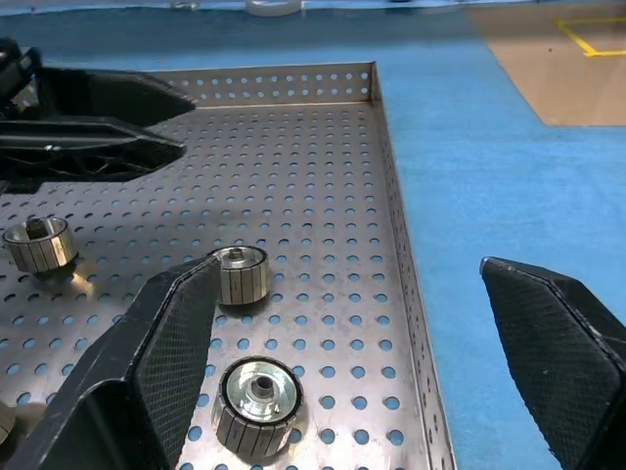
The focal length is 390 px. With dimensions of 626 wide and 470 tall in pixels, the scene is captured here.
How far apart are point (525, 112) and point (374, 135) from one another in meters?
0.139

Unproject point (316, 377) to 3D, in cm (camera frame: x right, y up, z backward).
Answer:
(0.4, -6.6, -18.1)

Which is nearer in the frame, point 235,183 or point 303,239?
point 303,239

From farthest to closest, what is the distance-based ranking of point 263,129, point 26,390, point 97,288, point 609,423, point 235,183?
point 263,129, point 235,183, point 97,288, point 26,390, point 609,423

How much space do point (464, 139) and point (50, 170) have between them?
284 mm

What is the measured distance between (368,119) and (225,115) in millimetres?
140

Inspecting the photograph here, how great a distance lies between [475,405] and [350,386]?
5.4cm

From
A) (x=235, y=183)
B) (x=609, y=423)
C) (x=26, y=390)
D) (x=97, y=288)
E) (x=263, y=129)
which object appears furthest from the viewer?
(x=263, y=129)

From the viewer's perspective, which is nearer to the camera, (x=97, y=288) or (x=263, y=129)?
(x=97, y=288)

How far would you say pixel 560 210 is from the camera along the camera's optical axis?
9.75 inches

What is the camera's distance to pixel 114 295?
0.733 feet

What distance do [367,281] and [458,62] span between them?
32.5cm

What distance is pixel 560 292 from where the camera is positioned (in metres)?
0.074

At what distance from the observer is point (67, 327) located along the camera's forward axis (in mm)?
208

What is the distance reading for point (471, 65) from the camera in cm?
41.3

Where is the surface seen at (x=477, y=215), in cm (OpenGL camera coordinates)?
(10.9, 1.4, -24.6)

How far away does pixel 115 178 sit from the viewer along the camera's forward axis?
6.22 inches

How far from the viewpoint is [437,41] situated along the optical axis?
466 mm

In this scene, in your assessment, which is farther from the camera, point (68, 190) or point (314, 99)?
point (314, 99)

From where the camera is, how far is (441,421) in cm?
14.0

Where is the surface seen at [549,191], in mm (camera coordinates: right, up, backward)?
(165, 32, -262)

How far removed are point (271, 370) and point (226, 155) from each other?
0.714ft

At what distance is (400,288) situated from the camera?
215mm
